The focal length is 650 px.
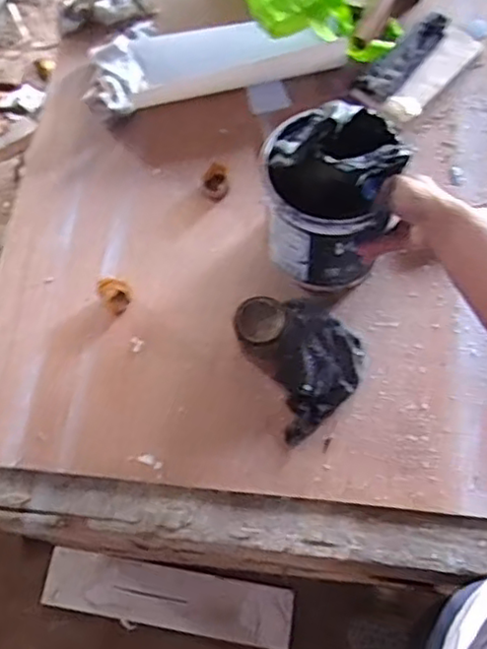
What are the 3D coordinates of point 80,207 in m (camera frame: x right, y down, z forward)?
(-0.256, -0.184, 1.005)

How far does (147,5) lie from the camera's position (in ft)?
3.783

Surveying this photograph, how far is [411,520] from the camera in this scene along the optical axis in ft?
2.682

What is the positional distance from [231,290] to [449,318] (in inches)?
11.96

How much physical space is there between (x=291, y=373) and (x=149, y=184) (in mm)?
391

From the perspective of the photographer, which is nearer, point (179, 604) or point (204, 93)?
point (204, 93)

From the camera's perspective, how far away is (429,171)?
0.999 metres

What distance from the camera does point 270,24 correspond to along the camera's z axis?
104.9cm

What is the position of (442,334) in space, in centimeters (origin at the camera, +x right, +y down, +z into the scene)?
(27.1, 1.3, 90.6)

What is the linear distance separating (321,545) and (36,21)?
183.9 centimetres

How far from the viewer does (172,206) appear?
1.001 metres

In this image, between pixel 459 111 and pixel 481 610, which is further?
pixel 459 111

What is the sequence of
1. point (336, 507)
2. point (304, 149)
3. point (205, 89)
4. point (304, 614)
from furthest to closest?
point (304, 614), point (205, 89), point (336, 507), point (304, 149)

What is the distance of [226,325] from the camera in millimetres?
905

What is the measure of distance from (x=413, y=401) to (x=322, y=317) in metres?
0.164

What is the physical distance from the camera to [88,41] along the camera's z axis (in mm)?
1155

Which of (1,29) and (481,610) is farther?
(1,29)

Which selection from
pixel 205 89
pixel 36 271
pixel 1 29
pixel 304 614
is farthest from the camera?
pixel 1 29

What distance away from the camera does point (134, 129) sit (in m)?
1.048

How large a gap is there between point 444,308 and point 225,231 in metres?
0.331

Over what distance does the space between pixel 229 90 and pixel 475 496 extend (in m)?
0.727

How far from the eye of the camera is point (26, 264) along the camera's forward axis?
3.175 ft

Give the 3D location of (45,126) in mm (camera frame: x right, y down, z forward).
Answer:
(-331, -331, 1068)
